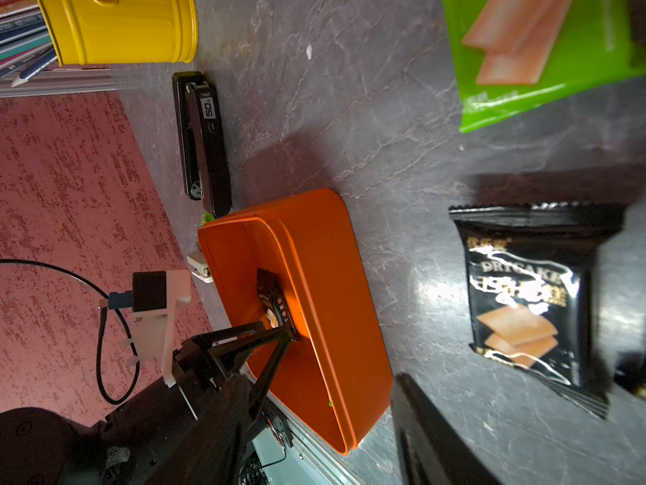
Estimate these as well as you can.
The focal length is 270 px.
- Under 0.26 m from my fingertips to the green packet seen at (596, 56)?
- Yep.
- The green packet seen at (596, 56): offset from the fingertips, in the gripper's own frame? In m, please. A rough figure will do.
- 0.08 m right, 0.10 m up, 0.03 m forward.
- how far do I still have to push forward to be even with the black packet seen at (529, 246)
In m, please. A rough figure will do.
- About 0.03 m.
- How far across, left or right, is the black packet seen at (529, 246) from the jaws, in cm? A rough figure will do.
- 8 cm right.
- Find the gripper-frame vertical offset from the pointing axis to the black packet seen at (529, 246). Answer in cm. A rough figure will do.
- 4 cm up.
